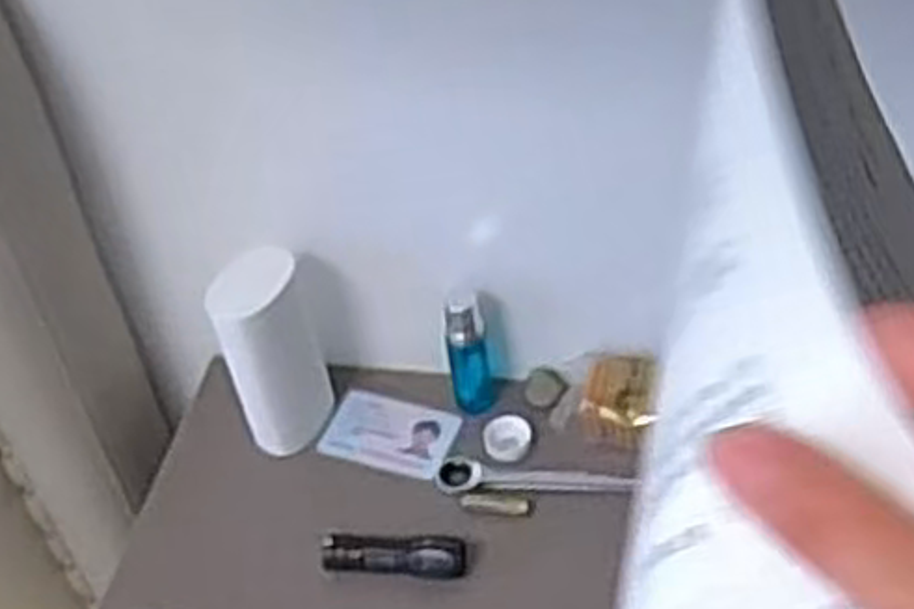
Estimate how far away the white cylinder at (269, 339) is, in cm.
86.9
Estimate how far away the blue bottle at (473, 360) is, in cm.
89.3
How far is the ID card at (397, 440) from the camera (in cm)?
91.0
